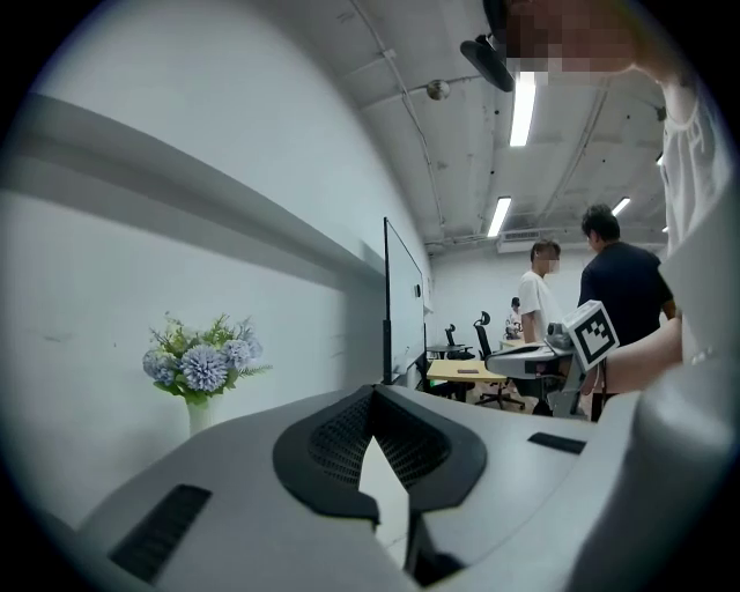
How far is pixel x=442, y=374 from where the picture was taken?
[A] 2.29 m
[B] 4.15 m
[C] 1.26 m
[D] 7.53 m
C
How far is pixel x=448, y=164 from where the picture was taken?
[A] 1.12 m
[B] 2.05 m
B
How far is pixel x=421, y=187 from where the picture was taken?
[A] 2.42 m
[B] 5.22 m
A
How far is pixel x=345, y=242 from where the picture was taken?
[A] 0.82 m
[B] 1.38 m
A
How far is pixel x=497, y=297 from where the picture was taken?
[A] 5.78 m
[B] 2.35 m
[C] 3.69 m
C
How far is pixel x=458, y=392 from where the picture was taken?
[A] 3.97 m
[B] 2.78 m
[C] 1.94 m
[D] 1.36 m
D
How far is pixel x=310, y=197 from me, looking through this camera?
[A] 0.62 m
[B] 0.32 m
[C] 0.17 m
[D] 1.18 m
A
